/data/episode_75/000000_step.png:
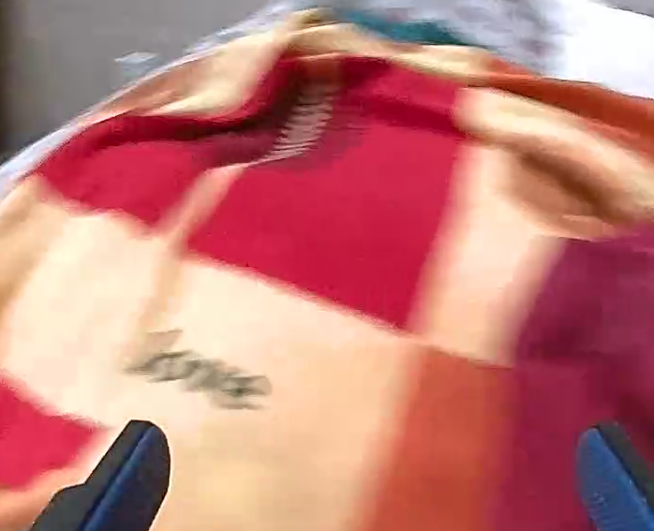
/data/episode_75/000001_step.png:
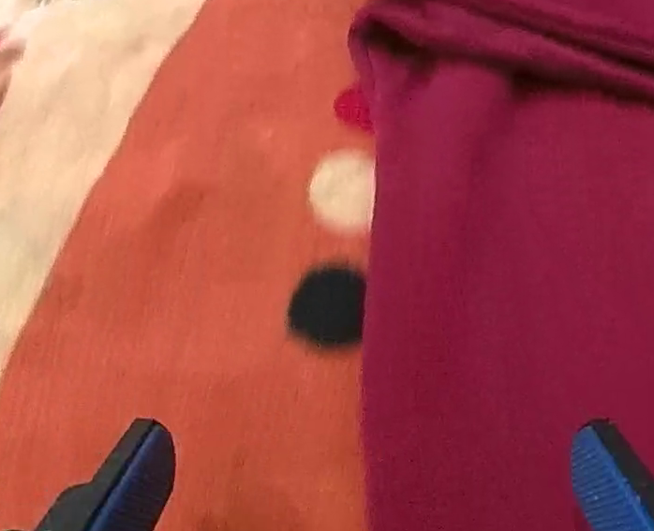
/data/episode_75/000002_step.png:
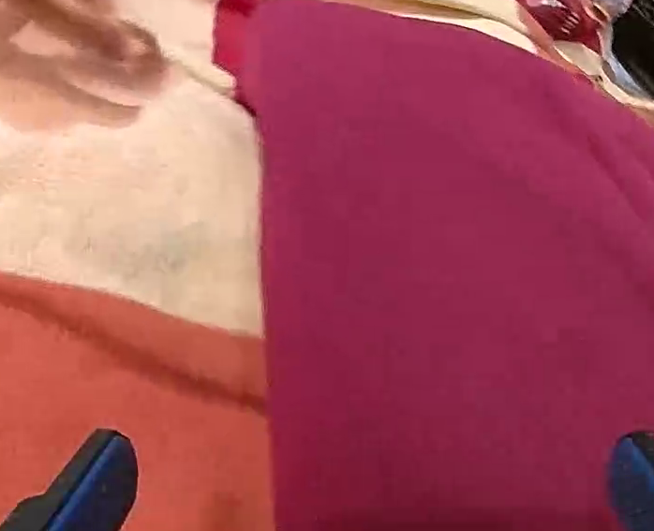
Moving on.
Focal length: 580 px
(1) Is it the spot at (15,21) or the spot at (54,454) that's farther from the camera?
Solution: the spot at (15,21)
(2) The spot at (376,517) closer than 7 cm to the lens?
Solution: no
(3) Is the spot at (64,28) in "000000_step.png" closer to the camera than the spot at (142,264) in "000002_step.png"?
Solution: no
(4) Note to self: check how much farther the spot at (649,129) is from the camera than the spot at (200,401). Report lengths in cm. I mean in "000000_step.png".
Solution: about 22.9 cm
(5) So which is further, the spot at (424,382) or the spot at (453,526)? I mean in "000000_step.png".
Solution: the spot at (424,382)
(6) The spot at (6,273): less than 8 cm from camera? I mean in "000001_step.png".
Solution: no
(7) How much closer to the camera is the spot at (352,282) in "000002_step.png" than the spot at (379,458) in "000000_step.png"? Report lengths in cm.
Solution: 4.0 cm
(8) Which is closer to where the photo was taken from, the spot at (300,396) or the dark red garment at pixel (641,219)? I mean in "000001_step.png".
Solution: the spot at (300,396)
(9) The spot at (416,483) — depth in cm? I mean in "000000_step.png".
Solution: about 19.3 cm
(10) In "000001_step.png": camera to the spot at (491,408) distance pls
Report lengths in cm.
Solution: about 14.8 cm
